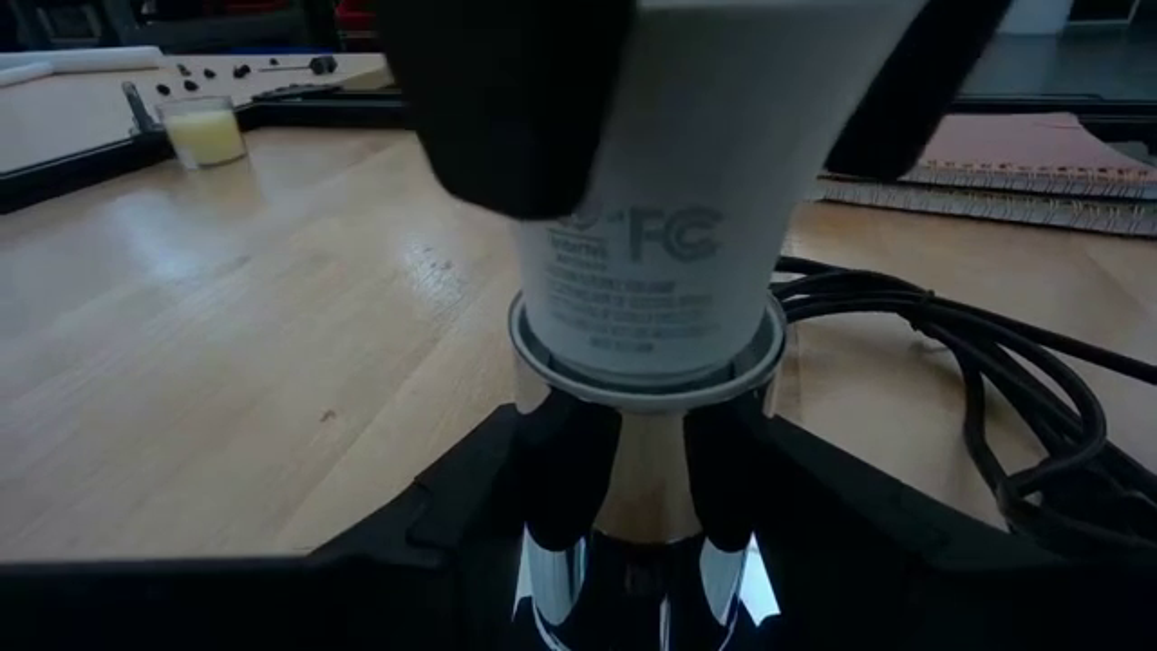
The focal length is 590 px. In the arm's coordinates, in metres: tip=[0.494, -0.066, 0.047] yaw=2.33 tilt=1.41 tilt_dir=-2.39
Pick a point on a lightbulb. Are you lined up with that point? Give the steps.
Lightbulb: at (651, 272)
Where the gripper would land if lowered straight down: (627, 591)
Error right in the picture ~ -0.003 m
Error up in the picture ~ -0.029 m (as if seen from straight overhead; perspective puts the point's pixel above the landing spot)
Picture right, in the arm's axes = (cos(yaw), sin(yaw)) = (cos(2.33), sin(2.33)) = (-0.688, 0.725)
Picture up, in the arm's axes = (-sin(yaw), cos(yaw)) = (-0.725, -0.688)
Move = error right * picture right + error up * picture up = -0.003 * (-0.688, 0.725) + (-0.029) * (-0.725, -0.688) = (0.023, 0.018) m
Target = tip + move = (0.494, -0.066) + (0.023, 0.018) = (0.517, -0.048) m
Distance to move = sqrt(0.023**2 + 0.018**2) = 0.029 m
Lined up (within 0.02 m)? 0.029 >= 0.02, so no
